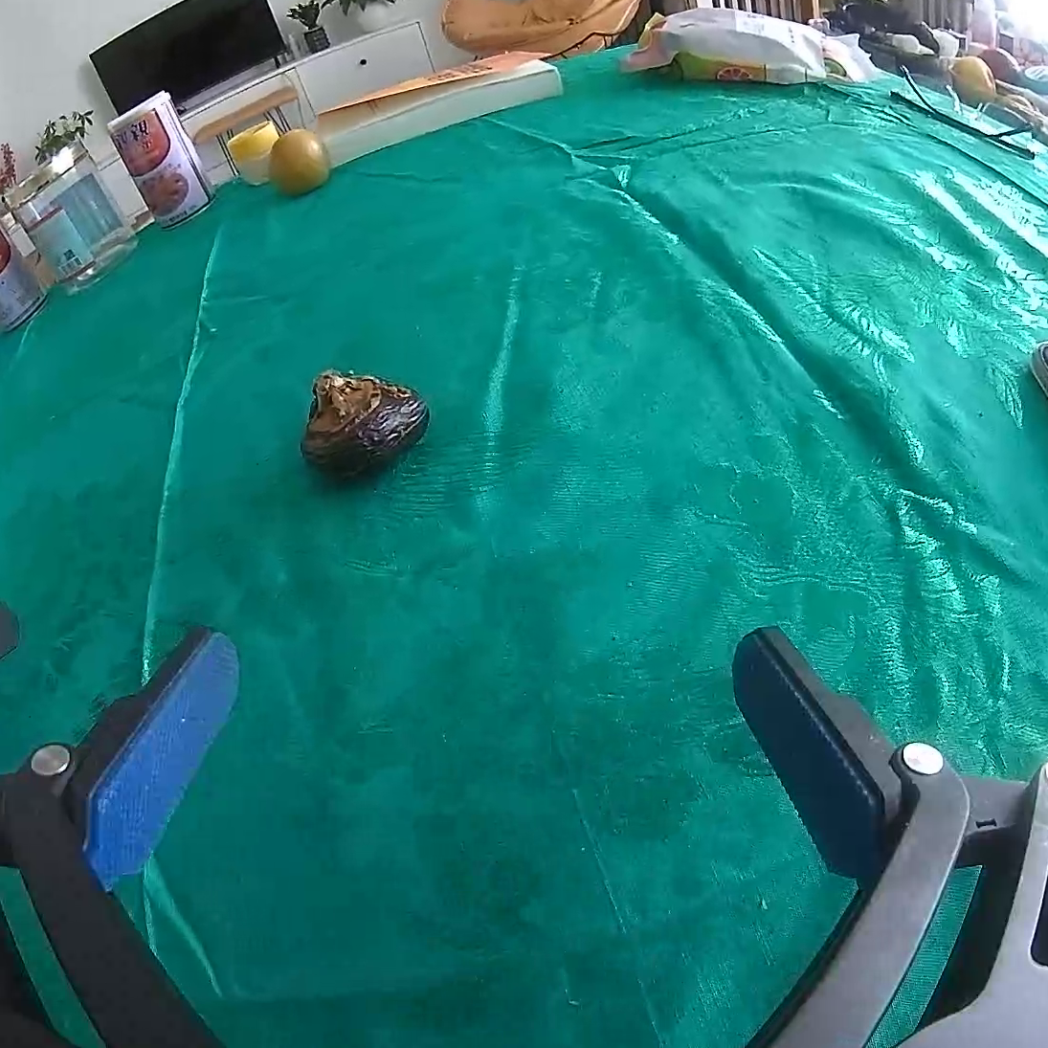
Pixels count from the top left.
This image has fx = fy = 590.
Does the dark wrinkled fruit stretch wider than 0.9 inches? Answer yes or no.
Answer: yes
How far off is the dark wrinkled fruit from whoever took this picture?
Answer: 6.8 inches
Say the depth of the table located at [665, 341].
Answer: 7.7 inches
